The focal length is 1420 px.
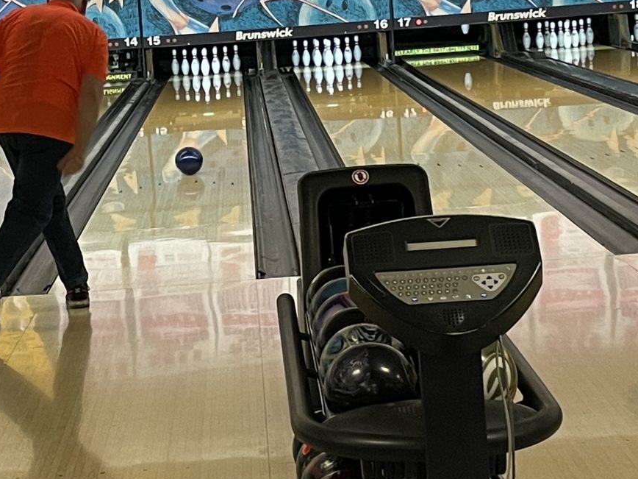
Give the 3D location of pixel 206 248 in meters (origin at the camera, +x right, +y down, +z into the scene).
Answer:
(-0.47, 0.04, 5.96)

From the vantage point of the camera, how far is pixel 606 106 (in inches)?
387

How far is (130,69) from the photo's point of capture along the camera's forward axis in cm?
1387

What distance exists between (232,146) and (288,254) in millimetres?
3216

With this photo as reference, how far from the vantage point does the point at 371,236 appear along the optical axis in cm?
209

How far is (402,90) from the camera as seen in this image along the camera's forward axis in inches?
460

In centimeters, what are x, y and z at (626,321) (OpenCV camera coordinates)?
(93, 25, 444)

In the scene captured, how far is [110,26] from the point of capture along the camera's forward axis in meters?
12.8

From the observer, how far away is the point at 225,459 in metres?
3.47

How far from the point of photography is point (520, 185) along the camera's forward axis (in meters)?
7.05

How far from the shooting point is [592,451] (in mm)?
3412

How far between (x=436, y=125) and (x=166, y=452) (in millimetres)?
6137

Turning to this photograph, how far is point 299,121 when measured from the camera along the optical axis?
10.0 m

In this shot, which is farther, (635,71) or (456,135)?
(635,71)

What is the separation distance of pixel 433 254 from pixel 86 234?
4.52 meters

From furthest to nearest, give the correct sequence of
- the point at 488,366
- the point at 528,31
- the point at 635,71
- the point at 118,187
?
the point at 528,31
the point at 635,71
the point at 118,187
the point at 488,366

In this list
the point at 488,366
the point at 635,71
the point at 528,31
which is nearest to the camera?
the point at 488,366

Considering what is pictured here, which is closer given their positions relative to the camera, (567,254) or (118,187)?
(567,254)

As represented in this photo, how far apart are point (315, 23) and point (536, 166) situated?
228 inches

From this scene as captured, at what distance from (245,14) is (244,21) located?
7 cm

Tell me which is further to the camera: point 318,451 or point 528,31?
point 528,31

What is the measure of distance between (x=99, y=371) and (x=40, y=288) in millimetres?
1335

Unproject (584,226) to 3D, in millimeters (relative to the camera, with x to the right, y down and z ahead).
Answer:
(1082, -54, 5978)
